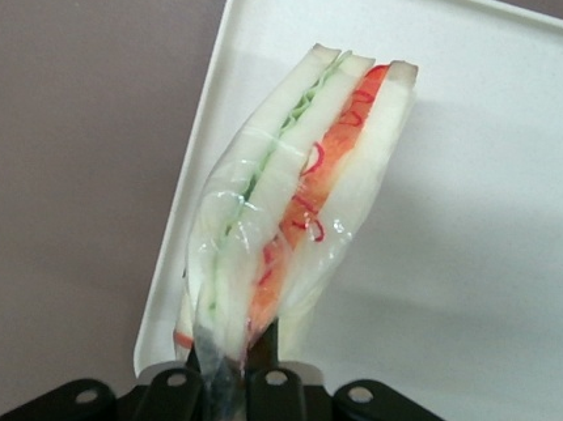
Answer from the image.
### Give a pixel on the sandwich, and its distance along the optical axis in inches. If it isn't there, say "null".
<296, 204>, 6.4 inches

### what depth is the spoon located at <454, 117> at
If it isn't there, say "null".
null

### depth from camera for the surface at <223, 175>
6.5 inches.

